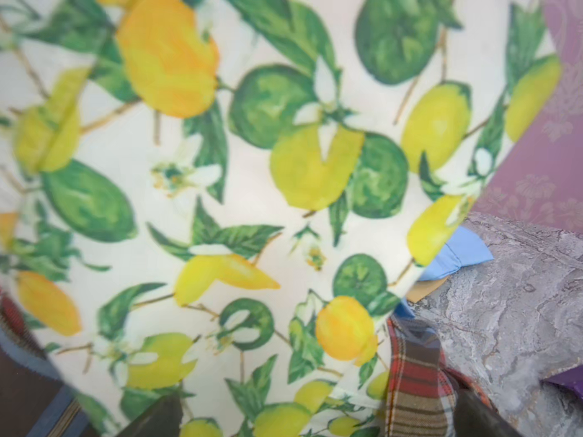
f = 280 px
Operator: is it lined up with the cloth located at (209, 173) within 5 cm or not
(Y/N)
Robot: N.
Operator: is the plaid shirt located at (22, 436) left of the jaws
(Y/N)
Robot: Y.
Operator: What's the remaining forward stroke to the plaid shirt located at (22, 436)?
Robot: 0.028 m.
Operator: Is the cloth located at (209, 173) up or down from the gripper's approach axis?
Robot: Up.
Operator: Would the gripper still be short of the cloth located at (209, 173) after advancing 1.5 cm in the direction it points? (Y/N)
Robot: Y.
